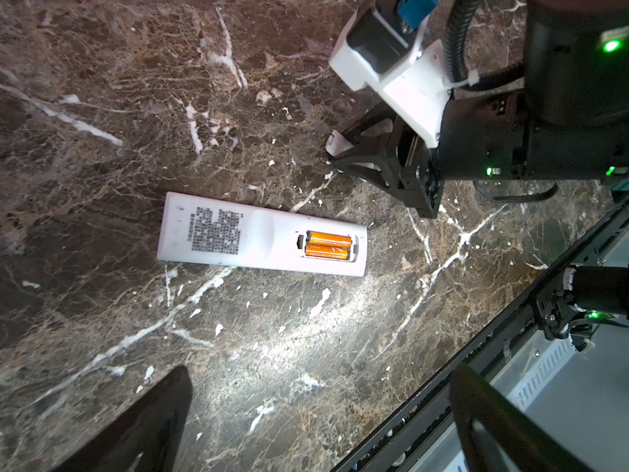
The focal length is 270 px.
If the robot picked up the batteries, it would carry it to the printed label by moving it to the left in the frame.
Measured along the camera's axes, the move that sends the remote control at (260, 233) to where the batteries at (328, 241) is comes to 2.3 inches right, 0.3 inches down and 0.9 inches forward.
